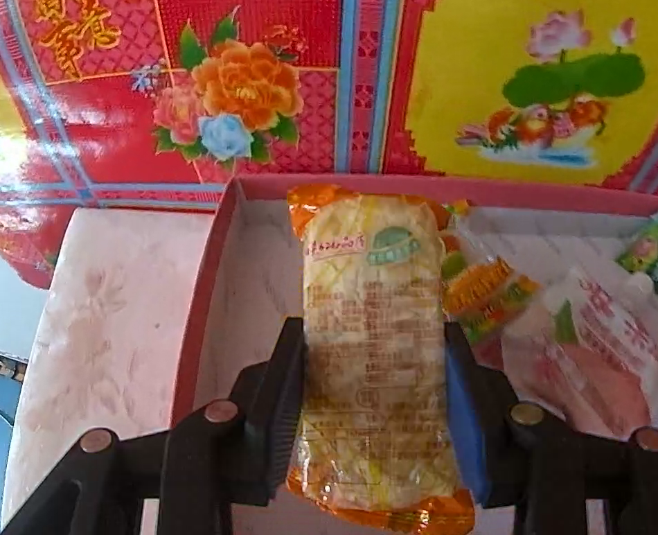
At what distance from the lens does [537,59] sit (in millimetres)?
123

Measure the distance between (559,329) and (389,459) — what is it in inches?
3.18

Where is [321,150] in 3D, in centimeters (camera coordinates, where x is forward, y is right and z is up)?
(17.0, -0.3, 4.8)

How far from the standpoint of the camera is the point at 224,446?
75 mm

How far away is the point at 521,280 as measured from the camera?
16.0 centimetres

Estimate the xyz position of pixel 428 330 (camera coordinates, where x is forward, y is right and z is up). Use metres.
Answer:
(0.107, 0.025, -0.017)

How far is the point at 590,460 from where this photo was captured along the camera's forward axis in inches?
2.45

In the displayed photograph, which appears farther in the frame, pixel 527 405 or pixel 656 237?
pixel 656 237

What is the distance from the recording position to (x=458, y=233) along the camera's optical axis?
17.5cm

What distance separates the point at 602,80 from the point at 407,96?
0.255 ft

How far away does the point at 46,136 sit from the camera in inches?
6.57

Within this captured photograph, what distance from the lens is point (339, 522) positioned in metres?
0.13

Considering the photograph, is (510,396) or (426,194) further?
(426,194)

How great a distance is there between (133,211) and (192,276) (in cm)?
5.6

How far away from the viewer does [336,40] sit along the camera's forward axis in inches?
5.00

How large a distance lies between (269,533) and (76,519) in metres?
0.10

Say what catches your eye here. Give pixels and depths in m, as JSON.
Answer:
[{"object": "long orange-edged snack packet", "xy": [373, 346], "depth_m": 0.108}, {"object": "orange-striped packet", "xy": [484, 287], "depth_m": 0.155}, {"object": "pink tray", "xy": [207, 297], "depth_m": 0.155}]

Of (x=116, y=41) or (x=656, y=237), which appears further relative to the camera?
(x=656, y=237)
